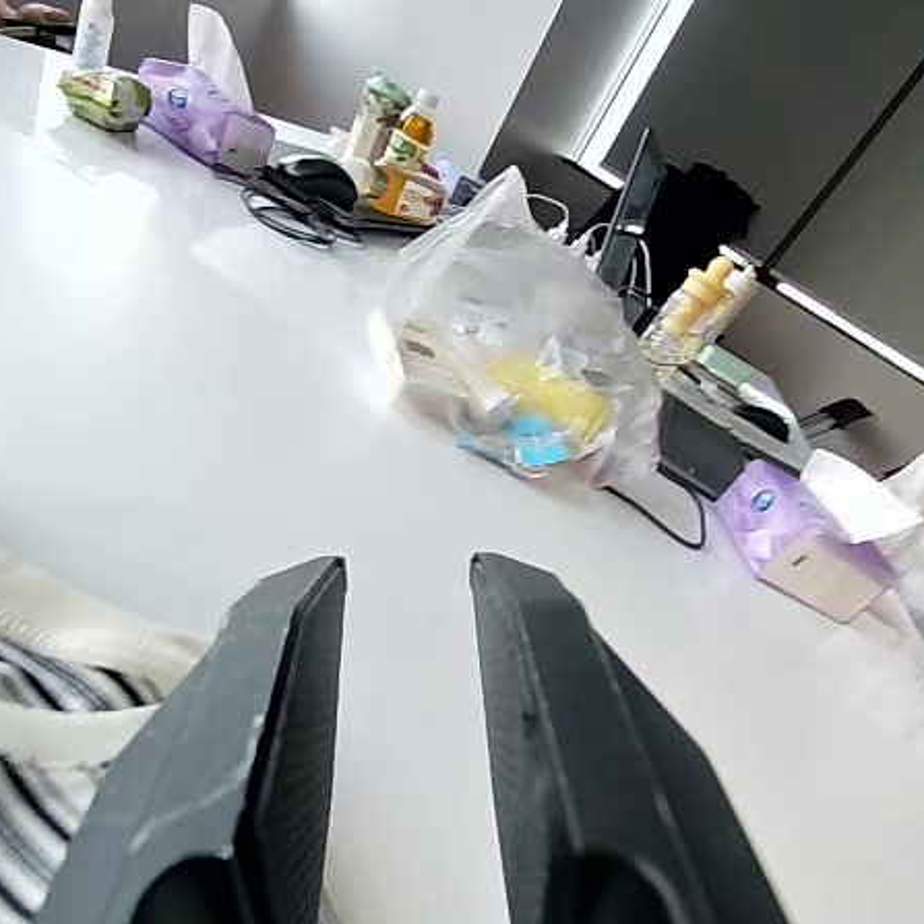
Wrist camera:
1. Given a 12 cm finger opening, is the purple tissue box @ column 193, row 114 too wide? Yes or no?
No
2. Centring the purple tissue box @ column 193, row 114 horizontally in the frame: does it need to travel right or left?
Right
